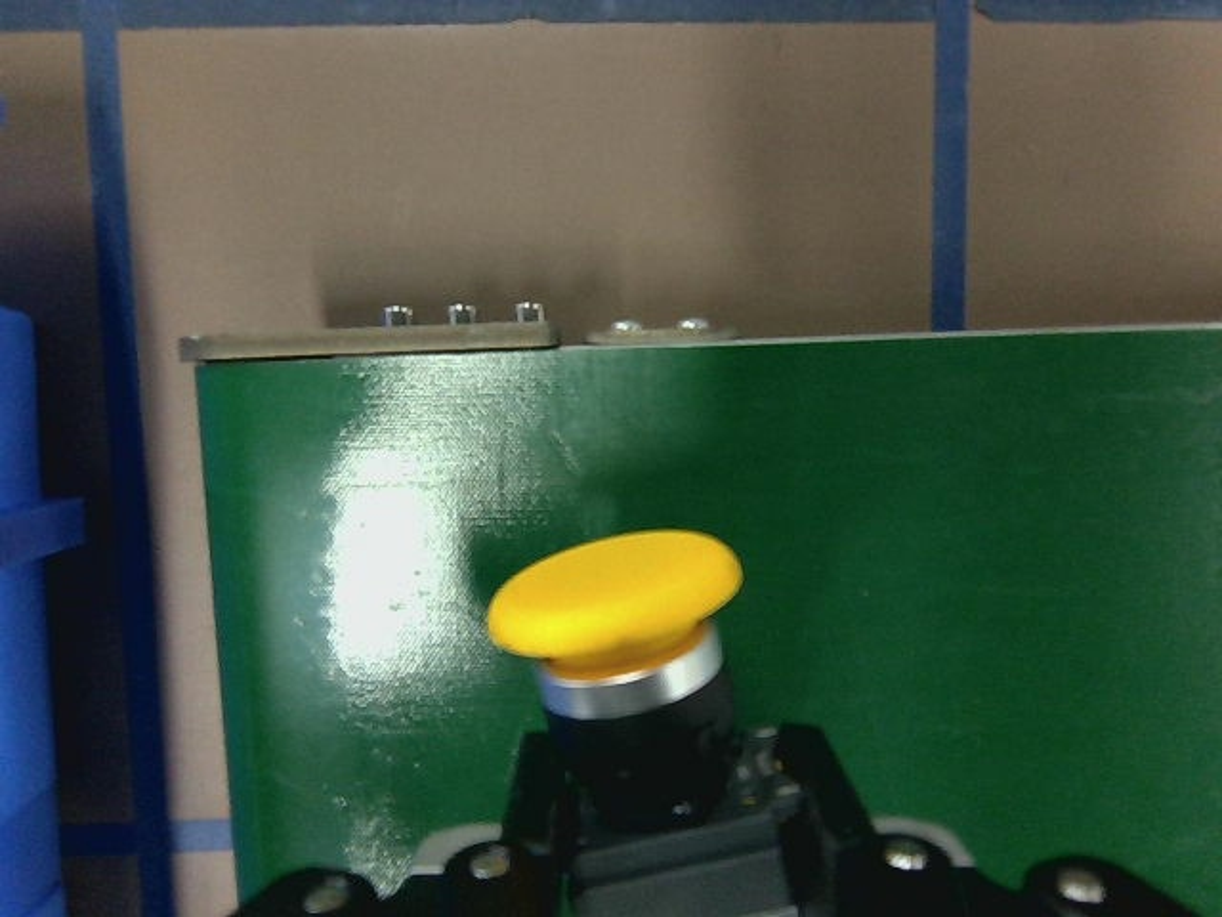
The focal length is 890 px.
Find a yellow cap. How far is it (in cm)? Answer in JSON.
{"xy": [608, 606], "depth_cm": 13.6}
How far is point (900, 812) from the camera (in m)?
0.199
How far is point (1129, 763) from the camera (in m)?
0.200
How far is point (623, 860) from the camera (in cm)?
13.1
